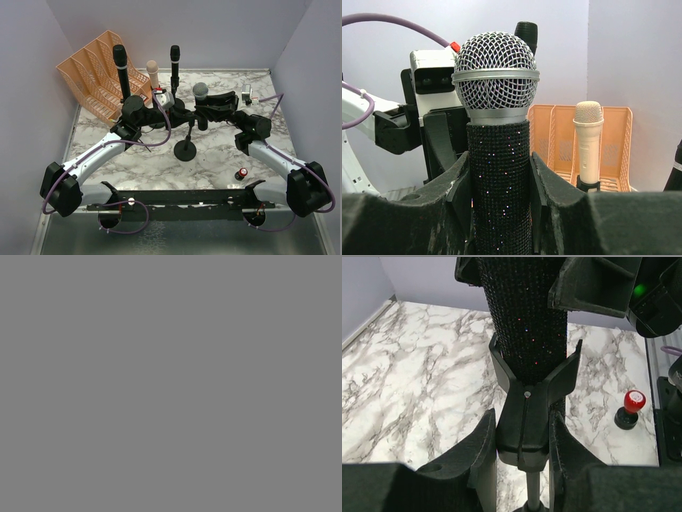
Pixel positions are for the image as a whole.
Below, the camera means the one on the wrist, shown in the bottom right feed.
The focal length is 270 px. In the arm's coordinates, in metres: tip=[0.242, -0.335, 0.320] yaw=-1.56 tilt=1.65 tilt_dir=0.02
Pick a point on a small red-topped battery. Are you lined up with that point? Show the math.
Small red-topped battery: at (632, 406)
Where the gripper would land if lowered straight down: (526, 417)
Error right in the picture ~ 0.171 m
Error up in the picture ~ 0.204 m
Picture right, in the arm's axes = (cos(yaw), sin(yaw)) = (cos(-1.56), sin(-1.56)) = (0.011, -1.000)
Picture up, in the arm's axes = (-sin(yaw), cos(yaw)) = (1.000, 0.011)
Move = error right * picture right + error up * picture up = 0.171 * (0.011, -1.000) + 0.204 * (1.000, 0.011) = (0.206, -0.169) m
Goal = tip + move = (0.242, -0.335) + (0.206, -0.169) = (0.448, -0.504) m
Length of the move = sqrt(0.206**2 + (-0.169)**2) = 0.266 m
Lined up (within 0.02 m)? 0.266 >= 0.02, so no
